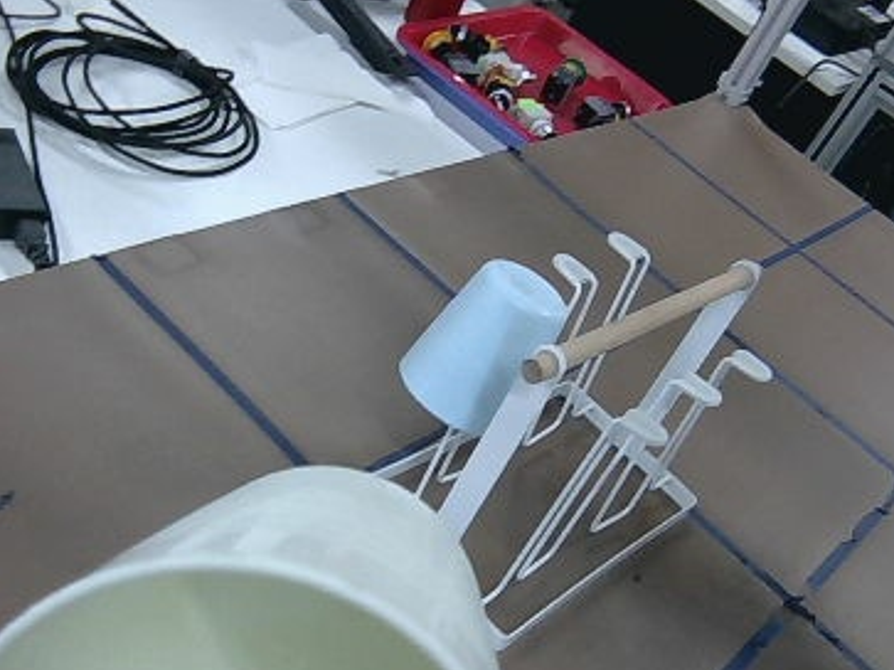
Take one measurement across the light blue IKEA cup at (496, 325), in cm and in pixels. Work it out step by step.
True span ≈ 10.0 cm
Opposite edges: (431, 410), (537, 274)
Apparent span = √((537 − 431)² + (410 − 274)²) = 172 px
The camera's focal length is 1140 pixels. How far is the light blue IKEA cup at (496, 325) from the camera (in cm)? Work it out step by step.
Distance from the camera = focal length × true span ÷ apparent span = 1140 × 10.0 ÷ 172 = 66.3 cm
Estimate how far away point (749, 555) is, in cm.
81.4
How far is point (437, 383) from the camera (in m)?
0.647
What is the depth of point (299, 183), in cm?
108.0
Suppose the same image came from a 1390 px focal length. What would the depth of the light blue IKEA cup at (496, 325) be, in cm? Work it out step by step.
Distance from the camera = focal length × true span ÷ apparent span = 1390 × 10.0 ÷ 172 = 80.8 cm
